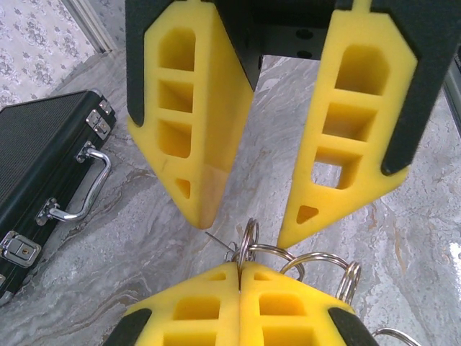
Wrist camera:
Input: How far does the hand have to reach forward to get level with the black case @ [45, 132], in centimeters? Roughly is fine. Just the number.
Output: 29
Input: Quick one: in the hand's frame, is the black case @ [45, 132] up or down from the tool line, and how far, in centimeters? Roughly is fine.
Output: 4 down
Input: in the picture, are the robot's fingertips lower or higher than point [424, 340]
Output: higher
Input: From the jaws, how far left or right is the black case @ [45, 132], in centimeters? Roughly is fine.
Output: 26 to the left
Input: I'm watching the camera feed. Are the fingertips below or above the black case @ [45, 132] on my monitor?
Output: below
